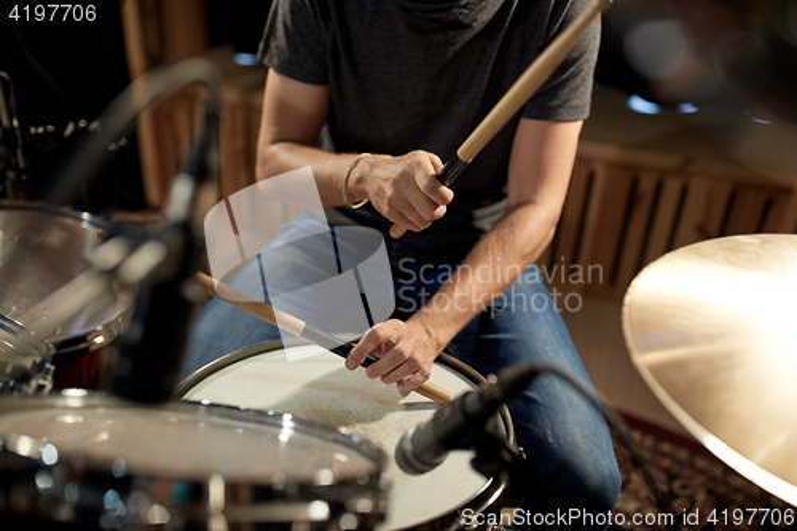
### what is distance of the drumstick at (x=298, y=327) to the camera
33.1 in

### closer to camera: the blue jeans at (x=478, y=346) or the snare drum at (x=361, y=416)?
The snare drum

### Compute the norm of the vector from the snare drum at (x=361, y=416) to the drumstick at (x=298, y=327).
4.8 in

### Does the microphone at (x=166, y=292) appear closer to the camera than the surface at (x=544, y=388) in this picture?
Yep

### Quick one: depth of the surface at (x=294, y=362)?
34.2 in

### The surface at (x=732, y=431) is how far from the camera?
27.3 in

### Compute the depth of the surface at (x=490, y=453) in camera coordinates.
24.7 in

